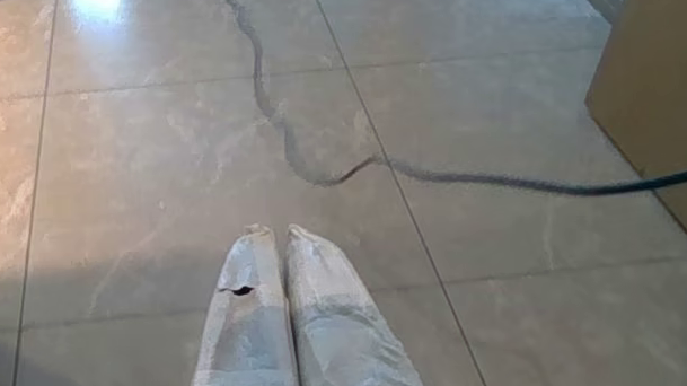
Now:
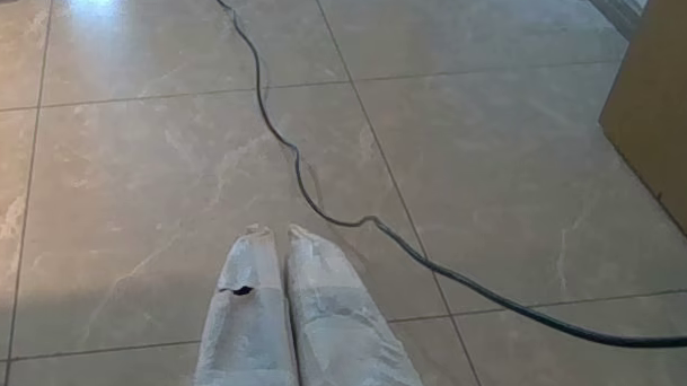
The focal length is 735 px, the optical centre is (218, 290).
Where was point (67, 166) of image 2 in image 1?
[73, 149]
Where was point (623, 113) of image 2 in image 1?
[607, 94]
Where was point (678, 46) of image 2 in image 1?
[657, 27]
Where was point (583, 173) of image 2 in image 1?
[570, 152]
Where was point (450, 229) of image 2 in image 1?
[441, 205]
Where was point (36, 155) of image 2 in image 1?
[44, 139]
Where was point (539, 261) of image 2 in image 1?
[526, 233]
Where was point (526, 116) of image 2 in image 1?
[515, 100]
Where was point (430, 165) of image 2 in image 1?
[422, 145]
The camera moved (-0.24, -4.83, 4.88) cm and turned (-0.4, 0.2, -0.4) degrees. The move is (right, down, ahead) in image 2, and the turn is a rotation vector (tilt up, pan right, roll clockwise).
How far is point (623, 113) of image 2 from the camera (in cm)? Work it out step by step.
Same point in image 1: (607, 94)
Lens distortion: small
With the camera's turn undone = (607, 94) rotated by (0.4, -0.2, 0.4) degrees = (606, 92)
Disparity in y = 92 - 113 = -21 px
Pixels from centre = 92 - 290 = -198 px
Depth = (focal length × move down - pixels from centre × move ahead) / disparity = (735 × (-4.83) - (-198) × 4.88) / (-21) = (-3550.05 - (-966.24)) / (-21) = -2583.81 / (-21) = 123.0 cm
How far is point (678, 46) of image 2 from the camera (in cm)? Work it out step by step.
Same point in image 1: (657, 27)
Lens distortion: small
With the camera's turn undone = (657, 27) rotated by (0.4, -0.2, 0.4) degrees = (656, 25)
Disparity in x = 656 - 678 = -22 px
Pixels from centre = 656 - 218 = 438 px
Depth = (focal length × move right - pixels from centre × move ahead) / disparity = (735 × (-0.24) - 438 × 4.88) / (-22) = (-176.4 - 2137.44) / (-22) = -2313.84 / (-22) = 105.2 cm
